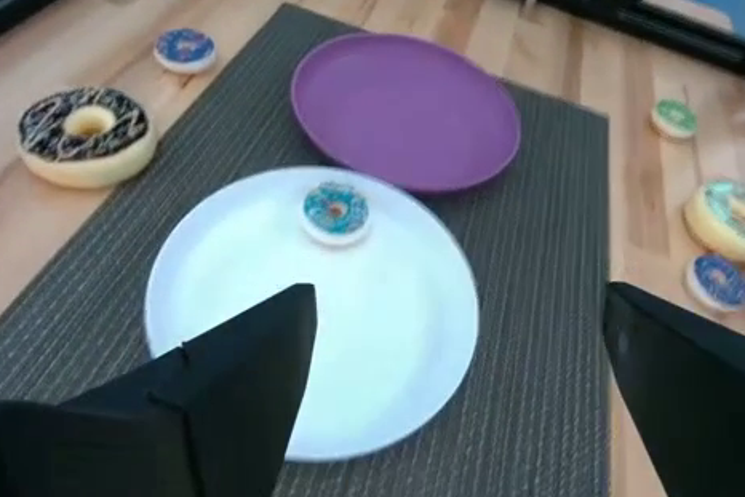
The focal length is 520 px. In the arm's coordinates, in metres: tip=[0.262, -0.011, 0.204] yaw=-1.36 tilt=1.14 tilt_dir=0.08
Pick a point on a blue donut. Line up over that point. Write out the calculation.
Blue donut: at (333, 210)
Where the gripper would land: below the picture
Error right in the picture ≈ -0.024 m
Error up in the picture ≈ 0.190 m
Picture right, in the arm's axes = (cos(yaw), sin(yaw)) = (cos(-1.36), sin(-1.36)) = (0.209, -0.978)
Picture up, in the arm's axes = (-sin(yaw), cos(yaw)) = (0.978, 0.209)
Move = error right * picture right + error up * picture up = -0.024 * (0.209, -0.978) + 0.190 * (0.978, 0.209) = (0.181, 0.063) m
Target = tip + move = (0.262, -0.011) + (0.181, 0.063) = (0.443, 0.052) m
Length of the move = sqrt(0.181^2 + 0.063^2) = 0.192 m
Lined up before the move (within 0.02 m)? 0.192 >= 0.02, so no
